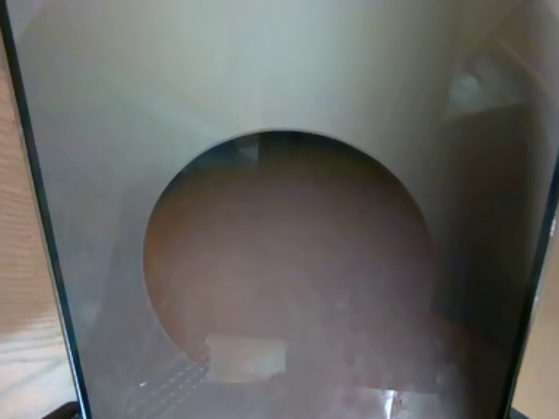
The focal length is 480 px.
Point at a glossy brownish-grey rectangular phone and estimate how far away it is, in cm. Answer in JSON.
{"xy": [299, 152], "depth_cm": 7.0}
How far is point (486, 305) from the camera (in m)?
0.077
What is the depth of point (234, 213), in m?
0.074
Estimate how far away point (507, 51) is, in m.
0.063
